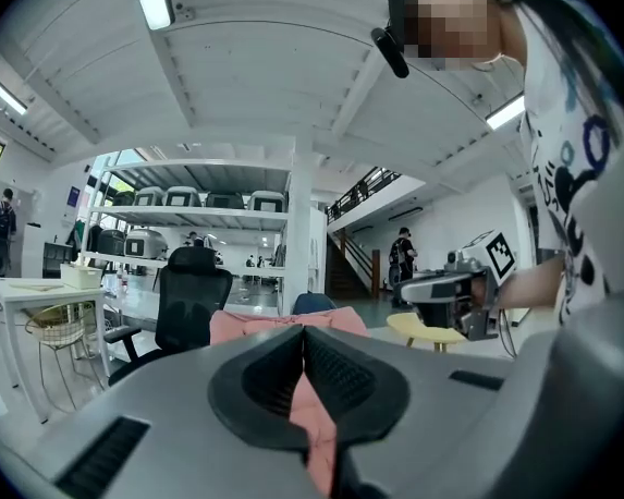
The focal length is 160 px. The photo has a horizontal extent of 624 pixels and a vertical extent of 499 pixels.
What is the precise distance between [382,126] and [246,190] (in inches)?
76.86

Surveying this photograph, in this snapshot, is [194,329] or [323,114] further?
[323,114]

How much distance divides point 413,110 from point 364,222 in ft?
14.60

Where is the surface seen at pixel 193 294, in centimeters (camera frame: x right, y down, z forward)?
(-73.7, 28.9, 86.4)

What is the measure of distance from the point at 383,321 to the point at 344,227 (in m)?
4.43

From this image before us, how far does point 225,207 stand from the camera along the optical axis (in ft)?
3.93

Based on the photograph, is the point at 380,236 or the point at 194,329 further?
the point at 380,236

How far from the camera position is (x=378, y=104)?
1.47 metres

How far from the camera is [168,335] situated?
2.502 feet

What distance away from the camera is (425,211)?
393.8 centimetres

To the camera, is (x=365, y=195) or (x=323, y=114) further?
(x=365, y=195)

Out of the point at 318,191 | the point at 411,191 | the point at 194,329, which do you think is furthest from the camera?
the point at 318,191

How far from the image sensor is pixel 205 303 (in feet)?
2.84

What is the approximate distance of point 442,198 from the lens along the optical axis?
3.43 metres

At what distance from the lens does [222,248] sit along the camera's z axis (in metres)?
7.37

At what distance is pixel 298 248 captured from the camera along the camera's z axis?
1672mm

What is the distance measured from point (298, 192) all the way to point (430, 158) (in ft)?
8.02

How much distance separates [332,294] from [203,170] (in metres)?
3.71

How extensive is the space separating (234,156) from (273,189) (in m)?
4.96

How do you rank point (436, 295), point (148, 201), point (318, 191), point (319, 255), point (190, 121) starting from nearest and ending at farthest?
point (436, 295) → point (148, 201) → point (190, 121) → point (319, 255) → point (318, 191)

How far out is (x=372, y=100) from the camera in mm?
1436

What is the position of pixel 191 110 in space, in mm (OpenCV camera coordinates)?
(-1481, -1751, 1355)

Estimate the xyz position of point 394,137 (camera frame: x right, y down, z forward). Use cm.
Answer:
(122.1, -159.9, 198.3)
